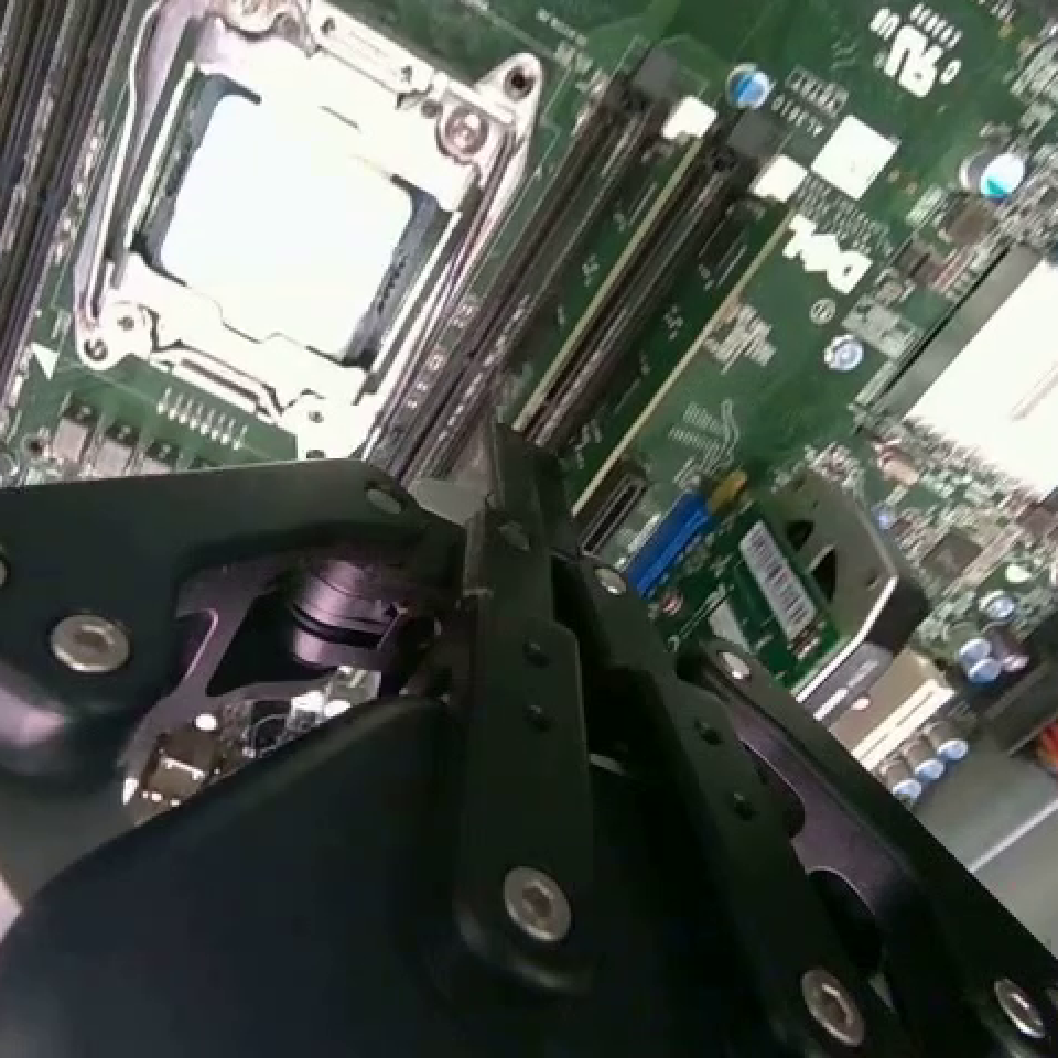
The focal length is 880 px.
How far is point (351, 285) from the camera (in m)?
0.185
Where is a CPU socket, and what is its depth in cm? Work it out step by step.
Location: (311, 186)
Edges: (109, 168), (472, 271)
Size in pixels = √((472 - 109)² + (271 - 168)²) = 377 px
Physical size ≈ 7.8 cm
Depth = focal length · physical size / size in pixels = 880 · 7.8 / 377 = 18.2 cm
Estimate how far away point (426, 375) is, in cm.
20.1
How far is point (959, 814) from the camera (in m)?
0.252
